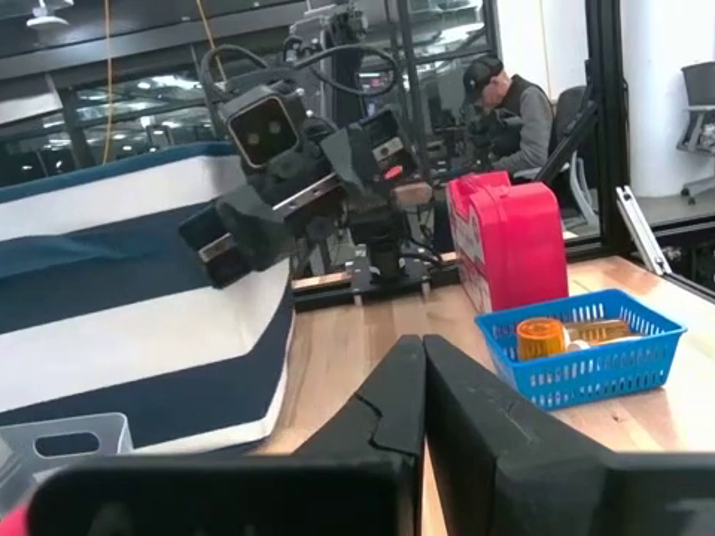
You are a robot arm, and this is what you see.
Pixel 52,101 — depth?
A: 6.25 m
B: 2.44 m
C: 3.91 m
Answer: C
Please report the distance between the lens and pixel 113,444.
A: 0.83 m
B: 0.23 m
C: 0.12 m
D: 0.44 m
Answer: D
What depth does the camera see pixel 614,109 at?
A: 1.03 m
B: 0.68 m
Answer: B
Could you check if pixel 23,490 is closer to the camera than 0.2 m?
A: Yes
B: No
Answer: B
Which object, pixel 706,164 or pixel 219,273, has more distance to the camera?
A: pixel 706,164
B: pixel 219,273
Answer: A
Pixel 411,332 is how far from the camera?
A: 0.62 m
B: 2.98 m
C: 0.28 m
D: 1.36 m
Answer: A
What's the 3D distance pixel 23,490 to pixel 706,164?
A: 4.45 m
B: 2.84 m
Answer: A
